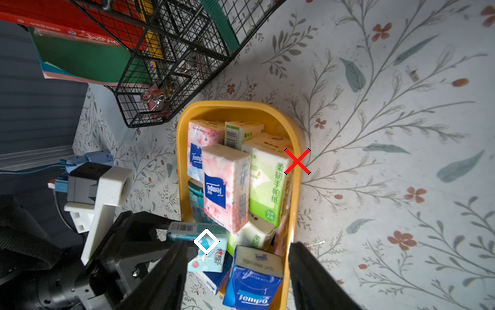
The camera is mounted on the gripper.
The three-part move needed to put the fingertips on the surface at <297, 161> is 1.9 inches right, 0.5 inches up and 2.8 inches forward.
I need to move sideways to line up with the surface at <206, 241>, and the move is 1.6 inches left.
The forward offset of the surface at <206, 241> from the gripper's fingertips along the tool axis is 3.1 inches.
